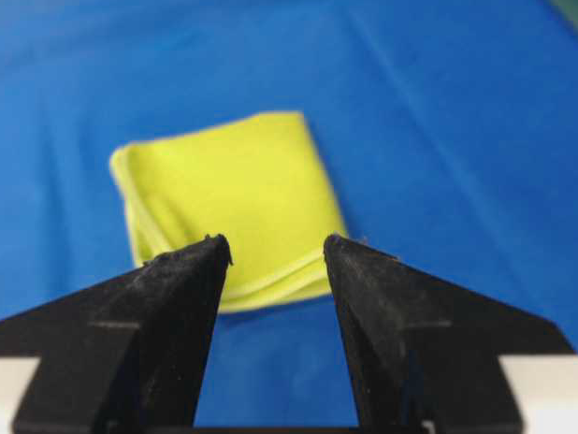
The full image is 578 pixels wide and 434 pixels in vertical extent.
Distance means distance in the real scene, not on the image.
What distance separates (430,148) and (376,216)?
0.245 ft

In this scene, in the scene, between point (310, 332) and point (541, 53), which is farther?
point (541, 53)

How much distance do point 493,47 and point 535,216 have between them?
17.5 centimetres

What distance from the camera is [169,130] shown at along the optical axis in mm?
465

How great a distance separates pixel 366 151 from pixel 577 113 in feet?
0.532

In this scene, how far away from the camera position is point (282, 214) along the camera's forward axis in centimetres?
40.6

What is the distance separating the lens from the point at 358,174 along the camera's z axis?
0.430m

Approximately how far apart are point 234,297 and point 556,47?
342 millimetres

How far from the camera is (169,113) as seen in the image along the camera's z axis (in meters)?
0.476

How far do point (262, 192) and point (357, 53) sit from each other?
0.167 m

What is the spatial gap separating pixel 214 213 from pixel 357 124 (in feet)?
0.431

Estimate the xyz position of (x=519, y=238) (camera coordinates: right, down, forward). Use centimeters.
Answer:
(14.8, 1.4, 39.0)

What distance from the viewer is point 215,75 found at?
1.641 feet

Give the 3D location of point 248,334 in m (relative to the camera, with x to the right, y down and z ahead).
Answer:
(-0.024, 0.069, 0.357)

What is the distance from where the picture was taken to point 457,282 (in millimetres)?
374

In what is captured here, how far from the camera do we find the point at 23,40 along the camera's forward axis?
1.776ft

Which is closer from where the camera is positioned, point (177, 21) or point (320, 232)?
point (320, 232)

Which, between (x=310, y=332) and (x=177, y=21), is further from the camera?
(x=177, y=21)

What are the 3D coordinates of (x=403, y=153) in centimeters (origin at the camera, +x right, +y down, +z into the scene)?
(8.2, -4.5, 43.9)

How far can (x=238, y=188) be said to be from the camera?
42.1 cm

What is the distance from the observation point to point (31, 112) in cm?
48.4
